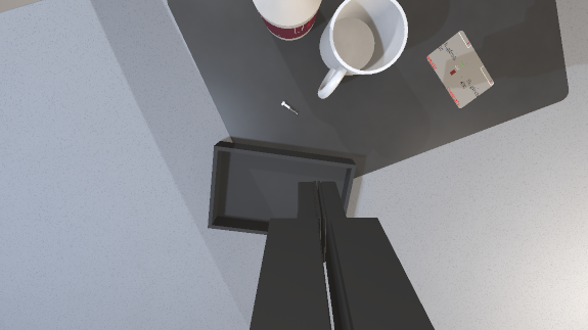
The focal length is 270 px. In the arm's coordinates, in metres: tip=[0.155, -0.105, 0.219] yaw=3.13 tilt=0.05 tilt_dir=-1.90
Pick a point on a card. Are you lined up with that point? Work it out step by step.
Card: pixel (460, 69)
Going straight down, the gripper lands at: (304, 129)
Offset right in the picture ≈ 0.204 m
Offset up in the picture ≈ 0.078 m
Picture right, in the arm's axes = (cos(yaw), sin(yaw)) = (cos(3.13), sin(3.13)) = (-1.000, 0.012)
Picture up, in the arm's axes = (-sin(yaw), cos(yaw)) = (-0.012, -1.000)
Move = offset right × picture right + offset up × picture up = 0.204 × (-1.000, 0.012) + 0.078 × (-0.012, -1.000) = (-0.205, -0.076) m
Target = tip + move = (0.155, -0.105) + (-0.205, -0.076) = (-0.050, -0.181) m
Distance to move = √((-0.205)² + (-0.076)²) = 0.219 m
Lined up (within 0.02 m)? 0.219 ≥ 0.02, so no
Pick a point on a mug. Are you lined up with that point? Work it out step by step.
Mug: pixel (362, 38)
Going straight down, the gripper lands at: (304, 129)
Offset right in the picture ≈ 0.072 m
Offset up in the picture ≈ 0.117 m
Picture right, in the arm's axes = (cos(yaw), sin(yaw)) = (cos(3.13), sin(3.13)) = (-1.000, 0.012)
Picture up, in the arm's axes = (-sin(yaw), cos(yaw)) = (-0.012, -1.000)
Move = offset right × picture right + offset up × picture up = 0.072 × (-1.000, 0.012) + 0.117 × (-0.012, -1.000) = (-0.073, -0.116) m
Target = tip + move = (0.155, -0.105) + (-0.073, -0.116) = (0.082, -0.221) m
Distance to move = √((-0.073)² + (-0.116)²) = 0.137 m
Lined up (within 0.02 m)? 0.137 ≥ 0.02, so no
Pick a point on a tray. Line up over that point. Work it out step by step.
Tray: pixel (267, 184)
Going straight down, the gripper lands at: (304, 129)
Offset right in the picture ≈ -0.051 m
Offset up in the picture ≈ -0.078 m
Picture right, in the arm's axes = (cos(yaw), sin(yaw)) = (cos(3.13), sin(3.13)) = (-1.000, 0.012)
Picture up, in the arm's axes = (-sin(yaw), cos(yaw)) = (-0.012, -1.000)
Move = offset right × picture right + offset up × picture up = -0.051 × (-1.000, 0.012) + (-0.078) × (-0.012, -1.000) = (0.052, 0.077) m
Target = tip + move = (0.155, -0.105) + (0.052, 0.077) = (0.207, -0.028) m
Distance to move = √(0.052² + 0.077²) = 0.093 m
Lined up before the move (within 0.02 m)? 0.093 ≥ 0.02, so no
